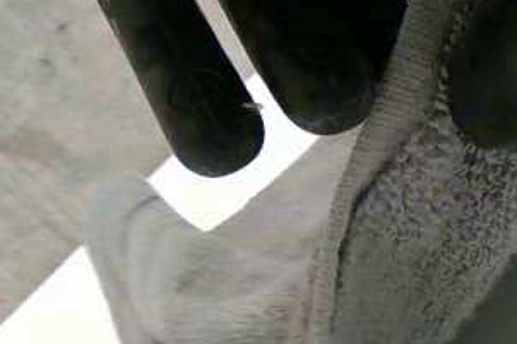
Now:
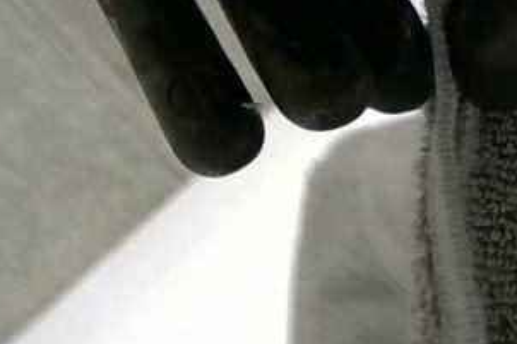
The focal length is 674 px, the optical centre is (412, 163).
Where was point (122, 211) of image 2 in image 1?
[12, 281]
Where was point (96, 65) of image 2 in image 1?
out of view
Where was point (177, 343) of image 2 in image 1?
out of view
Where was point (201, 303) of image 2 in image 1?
out of view
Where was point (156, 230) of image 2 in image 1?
[46, 297]
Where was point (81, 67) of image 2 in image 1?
out of view
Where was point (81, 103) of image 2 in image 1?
out of view
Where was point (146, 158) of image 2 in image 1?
[34, 227]
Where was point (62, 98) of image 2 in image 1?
out of view
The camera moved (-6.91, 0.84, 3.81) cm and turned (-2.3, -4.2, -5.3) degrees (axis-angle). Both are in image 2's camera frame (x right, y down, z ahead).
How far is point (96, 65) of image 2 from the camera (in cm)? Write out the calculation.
Same point in image 1: out of view, so can't triangulate
Depth by eye ~ 60.2 cm
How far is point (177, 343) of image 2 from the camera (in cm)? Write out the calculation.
Same point in image 1: out of view, so can't triangulate
Depth by eye ~ 41.6 cm
